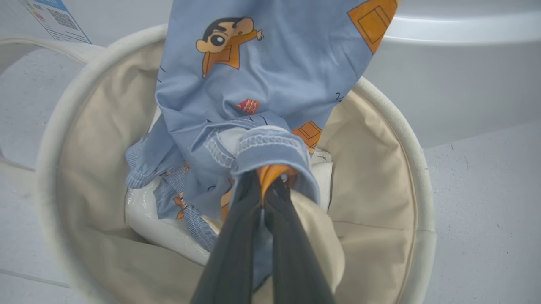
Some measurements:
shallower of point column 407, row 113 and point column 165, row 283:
point column 165, row 283
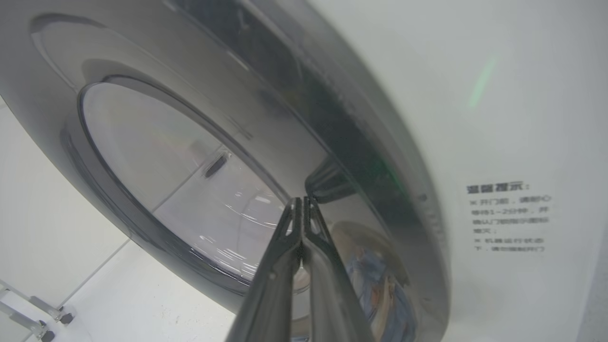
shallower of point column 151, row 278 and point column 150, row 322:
point column 150, row 322
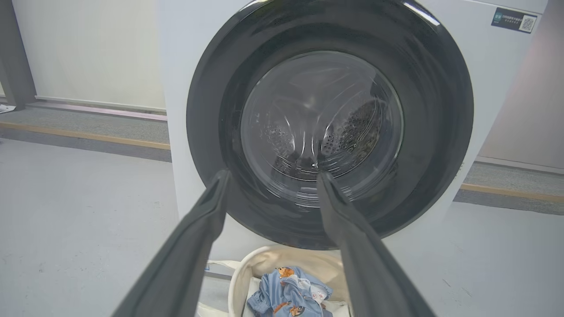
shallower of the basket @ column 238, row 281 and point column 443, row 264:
basket @ column 238, row 281
